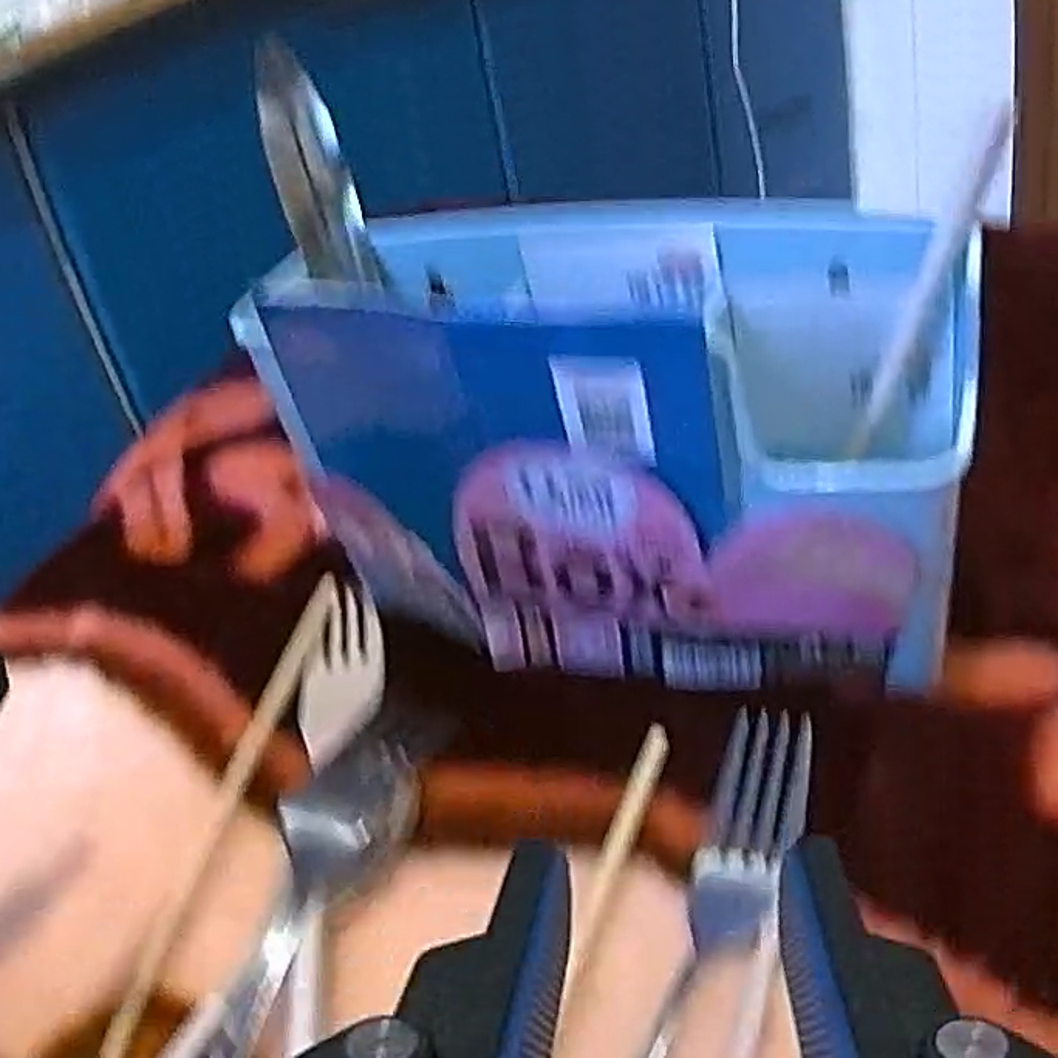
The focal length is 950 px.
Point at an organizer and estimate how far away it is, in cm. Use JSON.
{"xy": [583, 427], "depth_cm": 20.5}
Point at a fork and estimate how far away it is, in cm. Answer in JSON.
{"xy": [763, 783], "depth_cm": 22.3}
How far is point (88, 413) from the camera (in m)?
0.67
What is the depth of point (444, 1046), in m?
0.08
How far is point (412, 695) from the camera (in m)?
0.27
